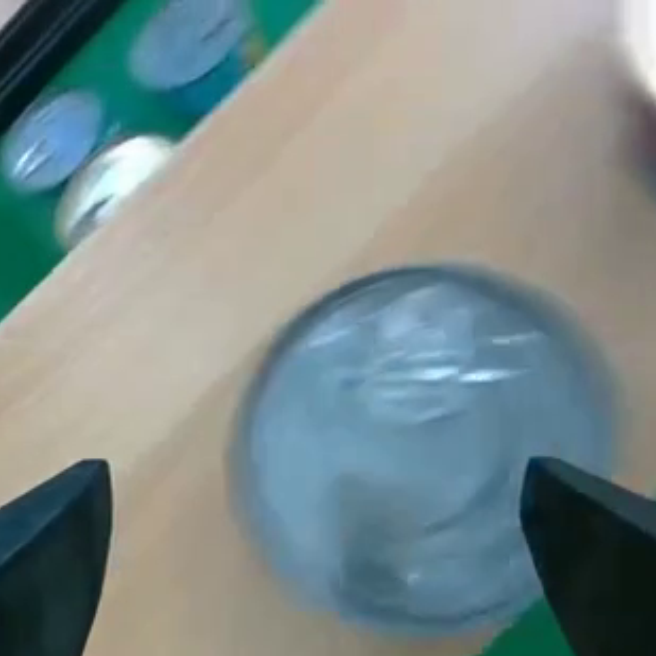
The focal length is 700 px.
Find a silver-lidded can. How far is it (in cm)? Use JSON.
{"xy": [427, 444], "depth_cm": 15.3}
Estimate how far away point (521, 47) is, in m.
0.211
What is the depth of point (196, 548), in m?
0.204
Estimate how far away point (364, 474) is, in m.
0.157
